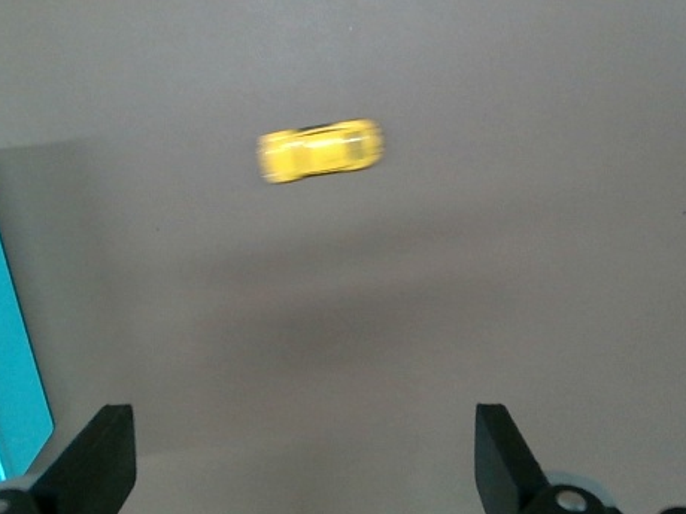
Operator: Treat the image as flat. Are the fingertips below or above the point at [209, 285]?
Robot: Below.
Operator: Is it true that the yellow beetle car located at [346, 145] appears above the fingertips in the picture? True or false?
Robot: True.
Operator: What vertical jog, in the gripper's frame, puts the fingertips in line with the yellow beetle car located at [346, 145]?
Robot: 0.076 m up.
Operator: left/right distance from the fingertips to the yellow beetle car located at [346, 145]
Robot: 0.013 m to the right.
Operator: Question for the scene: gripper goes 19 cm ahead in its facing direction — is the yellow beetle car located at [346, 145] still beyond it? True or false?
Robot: True.
